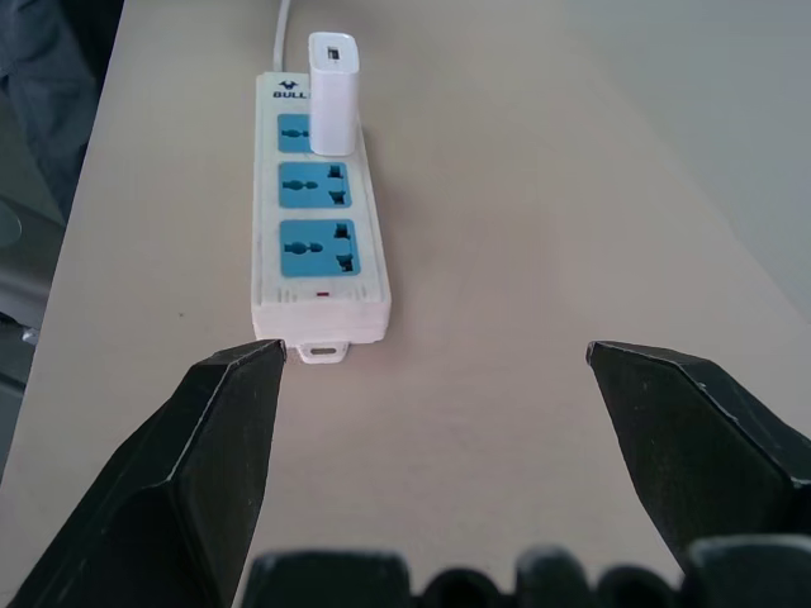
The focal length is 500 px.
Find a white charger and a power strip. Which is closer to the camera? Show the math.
White charger: pixel (333, 51), depth ≈ 23.3 cm
Power strip: pixel (319, 279), depth ≈ 20.6 cm
Depths: 20.6 < 23.3
Closer: power strip
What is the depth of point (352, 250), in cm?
21.9
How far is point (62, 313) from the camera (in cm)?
22.5
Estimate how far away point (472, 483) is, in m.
0.20
